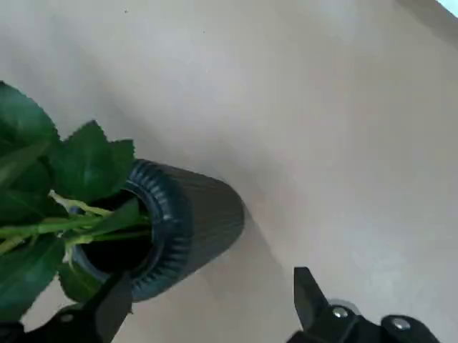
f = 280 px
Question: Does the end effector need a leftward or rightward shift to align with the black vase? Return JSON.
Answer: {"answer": "left"}

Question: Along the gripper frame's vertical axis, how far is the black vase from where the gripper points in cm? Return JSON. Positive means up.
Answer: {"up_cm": 2.1}

